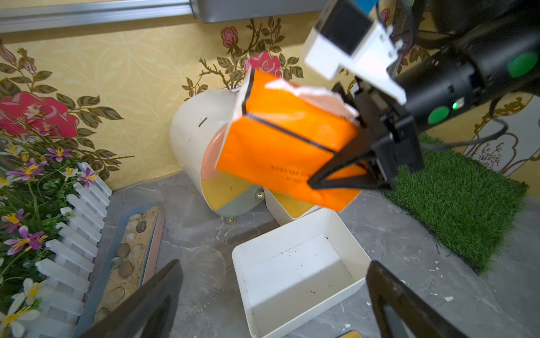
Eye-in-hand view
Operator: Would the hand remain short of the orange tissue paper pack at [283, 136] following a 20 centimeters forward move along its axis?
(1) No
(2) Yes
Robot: (1) No
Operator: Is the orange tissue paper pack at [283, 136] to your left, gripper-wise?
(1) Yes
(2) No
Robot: (2) No
